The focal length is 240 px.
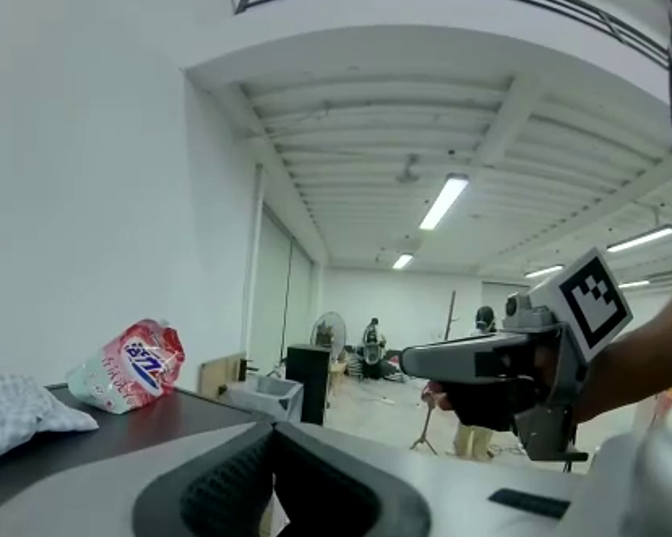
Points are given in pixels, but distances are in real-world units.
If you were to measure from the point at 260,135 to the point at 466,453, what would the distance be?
3.474 meters

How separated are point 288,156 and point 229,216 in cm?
111.1

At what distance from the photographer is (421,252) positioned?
5.245 m

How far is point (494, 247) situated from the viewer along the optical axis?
14.872ft

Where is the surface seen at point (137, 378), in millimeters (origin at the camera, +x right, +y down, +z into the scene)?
(-388, 216, 349)

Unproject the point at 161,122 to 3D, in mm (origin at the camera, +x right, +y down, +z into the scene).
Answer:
(-810, -775, 951)

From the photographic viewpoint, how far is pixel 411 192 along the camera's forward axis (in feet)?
10.107

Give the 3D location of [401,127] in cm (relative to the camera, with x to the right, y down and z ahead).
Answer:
(58.7, -118.4, 201.8)

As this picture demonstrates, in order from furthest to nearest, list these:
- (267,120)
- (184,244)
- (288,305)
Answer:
(288,305) → (267,120) → (184,244)

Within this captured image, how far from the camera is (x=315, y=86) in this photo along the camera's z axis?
1.617 meters

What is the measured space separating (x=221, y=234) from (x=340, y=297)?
4122 mm

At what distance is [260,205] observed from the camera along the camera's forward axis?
2.194 metres

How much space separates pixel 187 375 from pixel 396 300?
4.828m

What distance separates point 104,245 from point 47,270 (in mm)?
249

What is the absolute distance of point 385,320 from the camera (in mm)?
5299

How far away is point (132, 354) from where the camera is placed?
1.205ft

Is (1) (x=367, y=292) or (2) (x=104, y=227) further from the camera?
(1) (x=367, y=292)

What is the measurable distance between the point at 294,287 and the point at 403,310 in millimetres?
2556

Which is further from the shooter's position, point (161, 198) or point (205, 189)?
point (205, 189)

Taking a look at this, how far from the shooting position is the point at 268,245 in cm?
298.7

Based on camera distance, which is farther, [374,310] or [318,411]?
[374,310]

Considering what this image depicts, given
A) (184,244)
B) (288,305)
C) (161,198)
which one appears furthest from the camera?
(288,305)

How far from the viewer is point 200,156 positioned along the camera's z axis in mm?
1304
